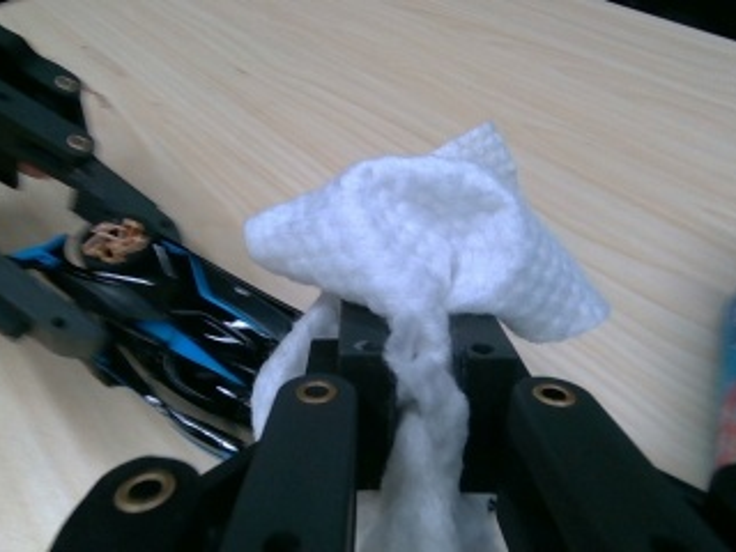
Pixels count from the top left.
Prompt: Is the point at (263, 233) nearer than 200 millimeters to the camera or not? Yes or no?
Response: Yes.

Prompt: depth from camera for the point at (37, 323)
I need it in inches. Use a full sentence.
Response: Seen from the camera, the point at (37, 323) lies at a depth of 5.0 inches.

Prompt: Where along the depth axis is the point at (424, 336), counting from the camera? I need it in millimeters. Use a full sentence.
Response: The point at (424, 336) has a depth from the camera of 84 millimeters.

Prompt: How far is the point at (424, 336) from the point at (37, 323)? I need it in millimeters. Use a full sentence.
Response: Measured in 3D, the distance from the point at (424, 336) to the point at (37, 323) is 105 millimeters.

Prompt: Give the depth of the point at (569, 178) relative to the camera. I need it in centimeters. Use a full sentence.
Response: Along the camera's viewing axis, the point at (569, 178) is 25.4 centimeters out.

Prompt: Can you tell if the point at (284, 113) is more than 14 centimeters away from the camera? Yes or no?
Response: Yes.

